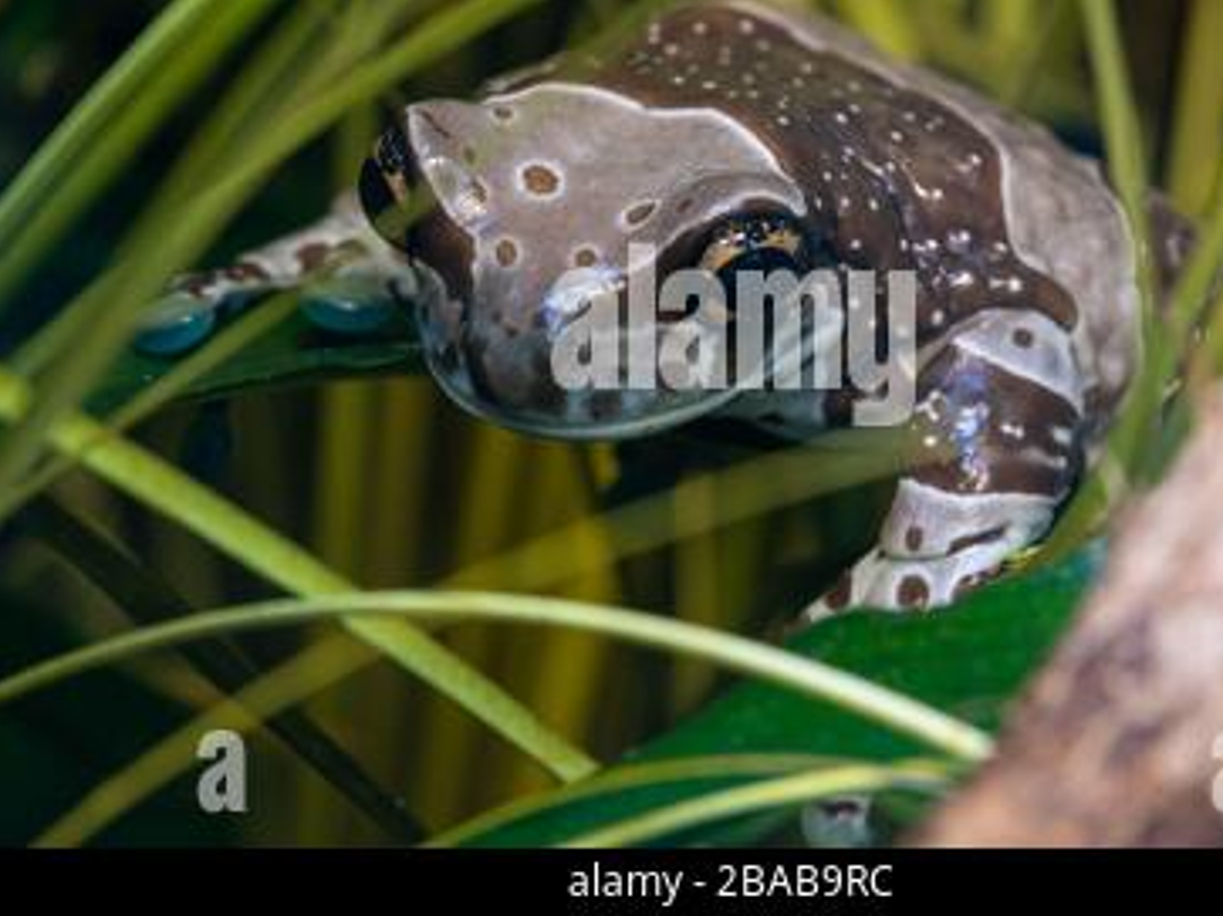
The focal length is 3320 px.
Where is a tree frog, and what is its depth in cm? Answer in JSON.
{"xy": [728, 201], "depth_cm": 22.1}
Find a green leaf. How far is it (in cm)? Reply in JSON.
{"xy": [809, 725], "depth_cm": 18.2}
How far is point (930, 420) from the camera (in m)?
0.24
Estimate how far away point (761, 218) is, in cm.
22.4
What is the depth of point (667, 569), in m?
0.24
